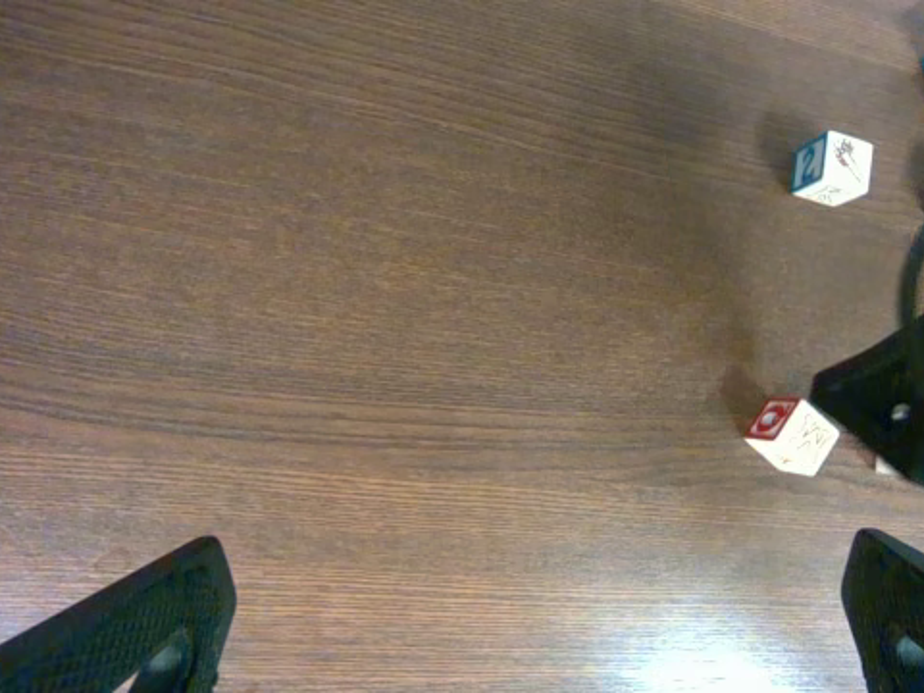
Euclidean distance to the cube located at <834, 156> from fingertips (cm)	33.3
